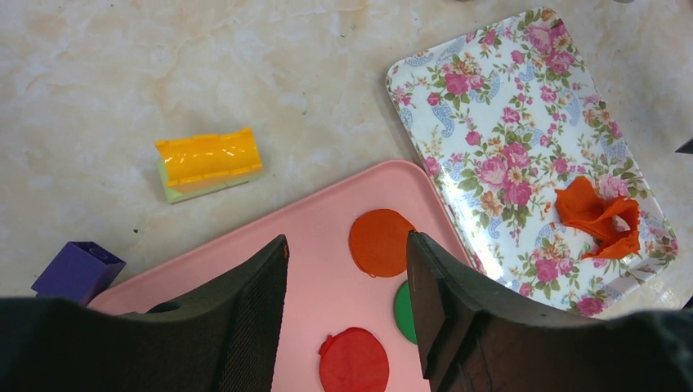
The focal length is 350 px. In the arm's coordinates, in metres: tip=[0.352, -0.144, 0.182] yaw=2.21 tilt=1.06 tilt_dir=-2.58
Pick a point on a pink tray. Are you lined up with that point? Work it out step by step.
Pink tray: at (310, 253)
Spot straight below the gripper: (324, 251)
Gap right in the picture ≈ -0.011 m
Gap up in the picture ≈ -0.002 m
Picture right, in the arm's axes = (cos(yaw), sin(yaw)) = (cos(2.21), sin(2.21)) = (-0.597, 0.803)
Picture up, in the arm's axes = (-sin(yaw), cos(yaw)) = (-0.803, -0.597)
Move = gap right × picture right + gap up × picture up = -0.011 × (-0.597, 0.803) + (-0.002) × (-0.803, -0.597) = (0.008, -0.008) m
Target = tip + move = (0.352, -0.144) + (0.008, -0.008) = (0.360, -0.152) m
Length of the move = √(0.008² + (-0.008)²) = 0.011 m
Lined up (within 0.02 m)? 0.011 < 0.02, so yes
